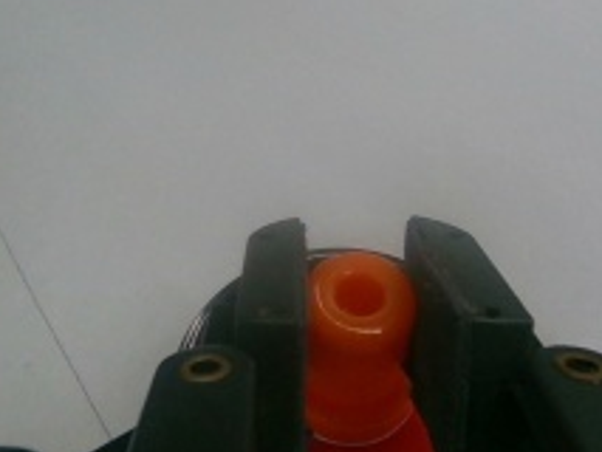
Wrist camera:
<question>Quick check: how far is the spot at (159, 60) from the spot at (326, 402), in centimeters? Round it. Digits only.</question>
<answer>15</answer>
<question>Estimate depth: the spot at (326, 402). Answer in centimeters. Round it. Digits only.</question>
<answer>10</answer>
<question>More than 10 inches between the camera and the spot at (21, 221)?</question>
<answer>No.</answer>
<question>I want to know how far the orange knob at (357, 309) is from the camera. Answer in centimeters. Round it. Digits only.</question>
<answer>10</answer>
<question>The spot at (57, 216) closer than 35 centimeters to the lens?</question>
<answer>Yes.</answer>
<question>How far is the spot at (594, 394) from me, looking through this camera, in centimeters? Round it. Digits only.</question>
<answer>7</answer>
